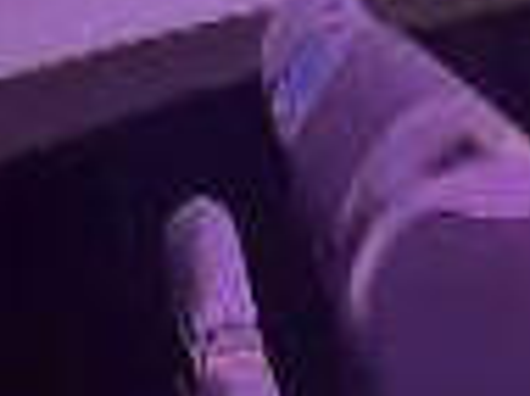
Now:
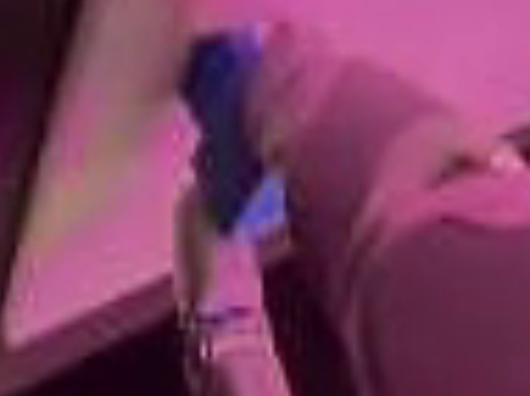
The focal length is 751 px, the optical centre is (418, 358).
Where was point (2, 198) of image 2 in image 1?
out of view
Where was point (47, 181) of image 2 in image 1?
out of view
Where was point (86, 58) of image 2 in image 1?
out of view
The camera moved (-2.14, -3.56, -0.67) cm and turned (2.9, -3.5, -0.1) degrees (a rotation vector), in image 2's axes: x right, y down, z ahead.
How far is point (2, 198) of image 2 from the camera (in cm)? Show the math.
In image 1: out of view, so can't triangulate
Depth ≈ 13.3 cm
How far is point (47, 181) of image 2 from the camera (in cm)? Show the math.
In image 1: out of view, so can't triangulate
Depth ≈ 13.0 cm
